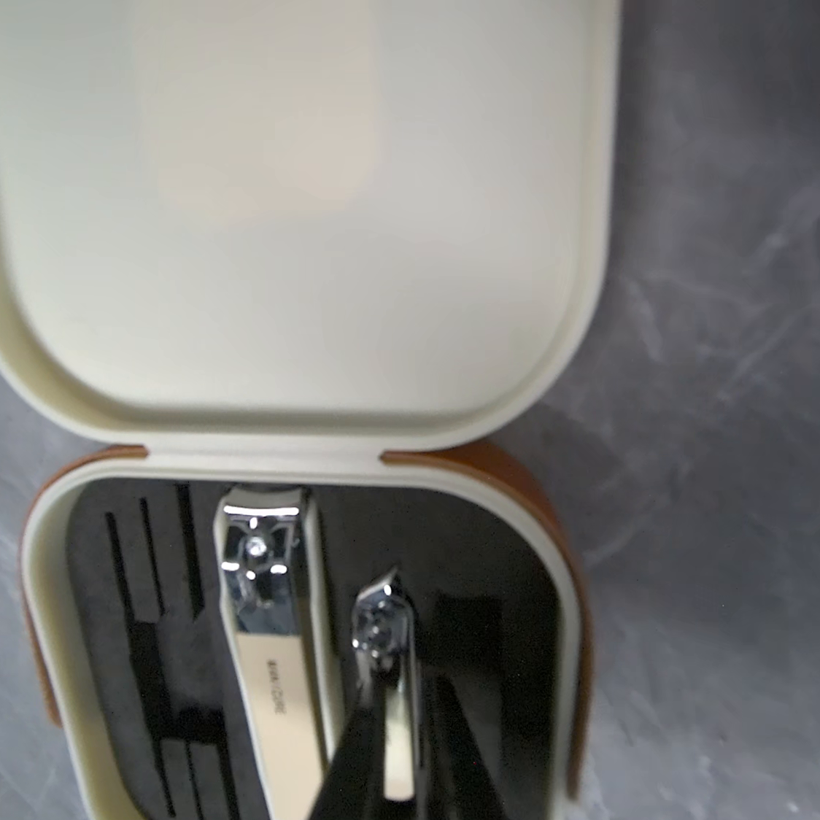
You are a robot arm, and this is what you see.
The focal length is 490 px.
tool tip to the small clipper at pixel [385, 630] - 1.6 centimeters
